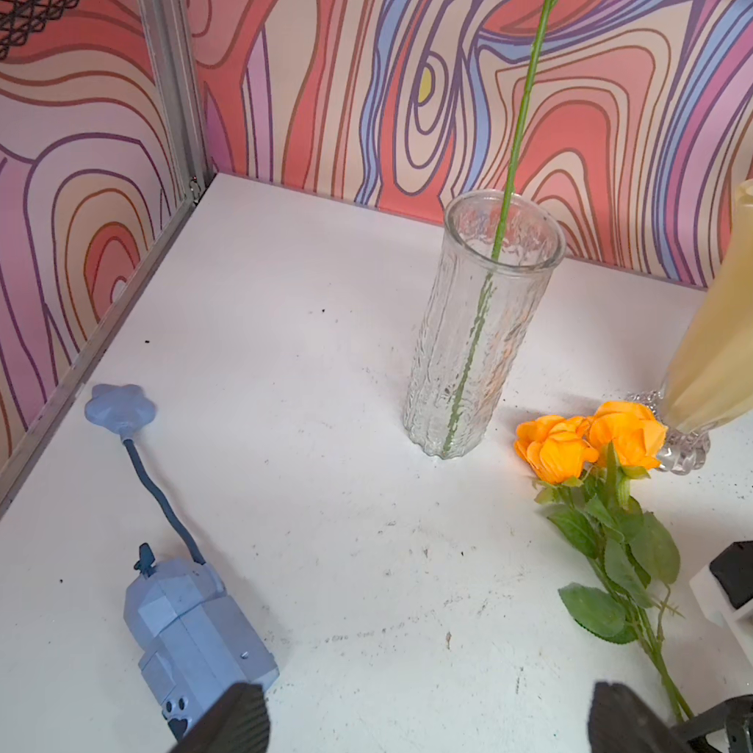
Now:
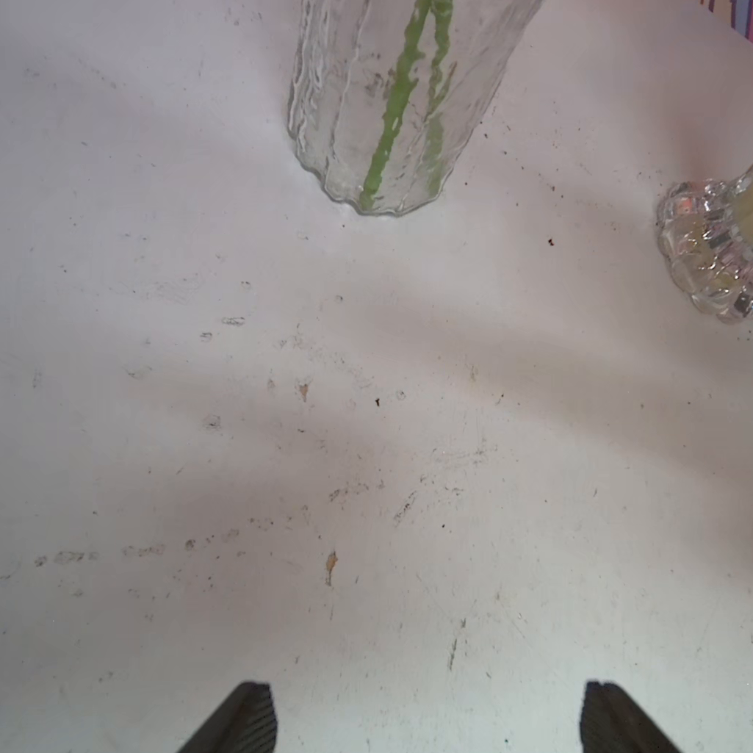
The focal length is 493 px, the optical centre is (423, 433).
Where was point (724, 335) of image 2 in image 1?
[678, 482]
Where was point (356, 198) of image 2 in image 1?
[440, 452]
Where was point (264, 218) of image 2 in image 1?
[398, 471]
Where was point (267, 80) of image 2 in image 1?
[392, 404]
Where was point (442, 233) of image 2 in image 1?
[486, 459]
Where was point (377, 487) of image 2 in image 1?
[467, 597]
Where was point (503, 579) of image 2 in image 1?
[543, 644]
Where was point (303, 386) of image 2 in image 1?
[425, 550]
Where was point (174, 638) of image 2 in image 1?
[382, 674]
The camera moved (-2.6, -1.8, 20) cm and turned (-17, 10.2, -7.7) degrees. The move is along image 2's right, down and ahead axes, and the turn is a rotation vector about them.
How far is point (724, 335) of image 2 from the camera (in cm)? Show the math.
Same point in image 1: (678, 482)
Lens distortion: small
Without the rotation = (678, 482) rotated by (17, -10.2, 7.7) degrees = (577, 362)
Parallax in x = 577 - 724 = -147 px
Pixels from centre = 577 - 423 = 154 px
Depth = (focal length × move right - pixels from centre × move ahead) / parallax = (493 × (-2.6) - 154 × 20) / (-147) = (-1281.8 - 3080) / (-147) = -4361.8 / (-147) = 29.7 cm
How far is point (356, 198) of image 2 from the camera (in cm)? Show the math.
Same point in image 1: (440, 452)
Lens distortion: small, but non-square pixels can throw off triangulation
Depth by eye ≈ 21.3 cm
